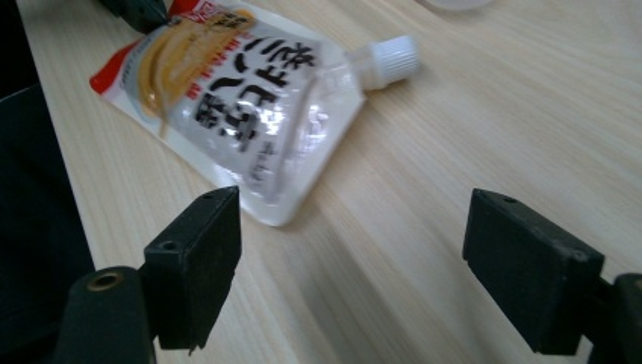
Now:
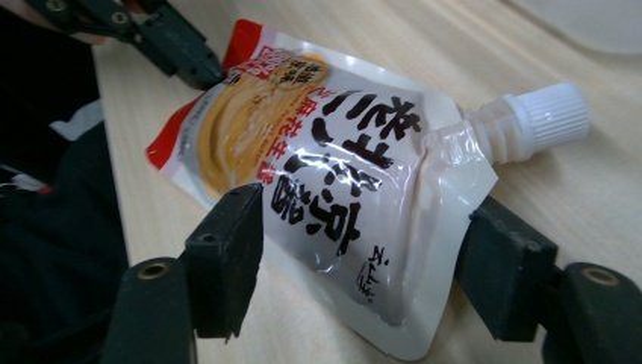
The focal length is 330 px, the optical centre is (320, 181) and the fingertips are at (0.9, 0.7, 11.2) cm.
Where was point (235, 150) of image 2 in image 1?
[170, 75]
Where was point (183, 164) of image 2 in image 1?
[124, 89]
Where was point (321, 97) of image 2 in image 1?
[244, 39]
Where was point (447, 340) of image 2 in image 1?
[321, 207]
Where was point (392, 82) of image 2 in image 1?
[301, 33]
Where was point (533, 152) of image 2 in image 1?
[387, 83]
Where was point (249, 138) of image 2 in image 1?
[183, 66]
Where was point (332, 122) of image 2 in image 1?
[249, 56]
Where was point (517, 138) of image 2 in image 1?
[376, 73]
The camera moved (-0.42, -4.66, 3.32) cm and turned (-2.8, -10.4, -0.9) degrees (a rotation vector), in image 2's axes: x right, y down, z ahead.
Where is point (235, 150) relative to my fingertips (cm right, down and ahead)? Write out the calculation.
In image 1: (170, 75)
Lens distortion: small
Corrected for the turn = (170, 75) rotated by (2.8, 10.4, 0.9) degrees = (237, 62)
Shift in y = 62 - 150 = -88 px
Pixels from centre = 62 - 181 = -119 px
Depth = (focal length * move down - pixels from centre * move ahead) / shift = (330 * (-4.66) - (-119) * 3.32) / (-88) = (-1537.8 - (-395.08)) / (-88) = -1142.72 / (-88) = 13.0 cm
Right of the camera = (x - centre x) * depth / focal length = (235 - 320) * 13.0 / 330 = -3.3 cm
Down from the camera = (y - centre y) * depth / focal length = (150 - 181) * 13.0 / 330 = -1.2 cm
Offset = (right, down, depth) - fingertips = (-3.3, -1.2, 13.0) - (0.9, 0.7, 11.2) = (-4.2, -1.9, 1.8) cm
Between the fingers? no
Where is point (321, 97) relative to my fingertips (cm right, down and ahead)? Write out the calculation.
In image 1: (244, 39)
Lens distortion: small
Corrected for the turn = (244, 39) rotated by (2.8, 10.4, 0.9) degrees = (307, 22)
Shift in y = 22 - 97 = -75 px
Pixels from centre = 22 - 181 = -159 px
Depth = (focal length * move down - pixels from centre * move ahead) / shift = (330 * (-4.66) - (-159) * 3.32) / (-75) = (-1537.8 - (-527.88)) / (-75) = -1009.92 / (-75) = 13.5 cm
Right of the camera = (x - centre x) * depth / focal length = (321 - 320) * 13.5 / 330 = 0.0 cm
Down from the camera = (y - centre y) * depth / focal length = (97 - 181) * 13.5 / 330 = -3.4 cm
Offset = (right, down, depth) - fingertips = (0.0, -3.4, 13.5) - (0.9, 0.7, 11.2) = (-0.9, -4.1, 2.3) cm
Between the fingers? no
